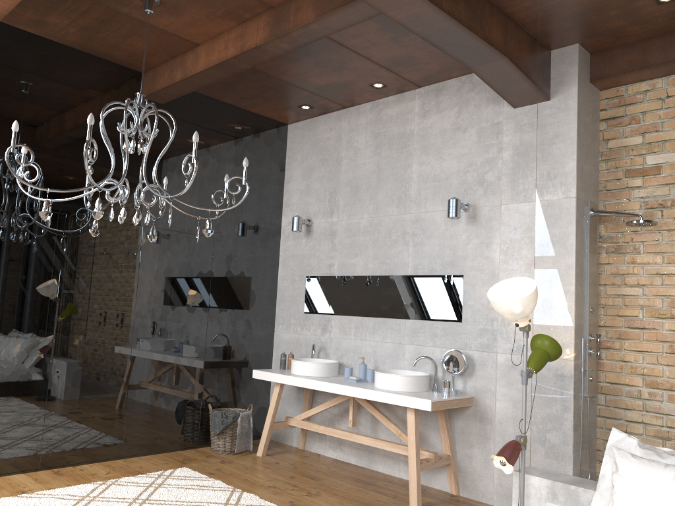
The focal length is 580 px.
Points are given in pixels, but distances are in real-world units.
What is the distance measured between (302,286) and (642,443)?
3645 mm

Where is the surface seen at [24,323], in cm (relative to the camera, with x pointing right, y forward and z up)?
(-238, 444, -54)

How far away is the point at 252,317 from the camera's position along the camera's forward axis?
5986mm

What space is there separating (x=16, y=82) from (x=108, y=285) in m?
1.72

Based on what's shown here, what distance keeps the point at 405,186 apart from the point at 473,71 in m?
1.34

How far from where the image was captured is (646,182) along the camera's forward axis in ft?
10.5

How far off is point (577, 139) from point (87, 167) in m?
2.80

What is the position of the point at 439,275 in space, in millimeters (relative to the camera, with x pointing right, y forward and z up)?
(839, 4815, -187)

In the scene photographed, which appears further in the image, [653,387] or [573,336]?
[573,336]

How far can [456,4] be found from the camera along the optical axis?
135 inches

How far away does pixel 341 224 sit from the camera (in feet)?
18.6

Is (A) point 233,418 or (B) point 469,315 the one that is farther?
(A) point 233,418

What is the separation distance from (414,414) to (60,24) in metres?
3.91

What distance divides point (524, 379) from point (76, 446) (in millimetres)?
3563

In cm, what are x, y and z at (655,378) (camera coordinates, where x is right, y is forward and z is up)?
(166, 306, -66)

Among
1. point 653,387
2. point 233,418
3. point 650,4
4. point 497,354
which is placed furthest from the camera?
point 233,418

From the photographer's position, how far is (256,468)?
4.91m

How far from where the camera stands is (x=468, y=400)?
14.5ft

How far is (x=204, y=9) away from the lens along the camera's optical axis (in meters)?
4.04

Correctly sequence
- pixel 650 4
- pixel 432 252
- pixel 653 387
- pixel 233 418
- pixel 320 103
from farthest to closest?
pixel 320 103
pixel 233 418
pixel 432 252
pixel 650 4
pixel 653 387

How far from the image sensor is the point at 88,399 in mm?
4770

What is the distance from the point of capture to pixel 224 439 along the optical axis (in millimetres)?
5292
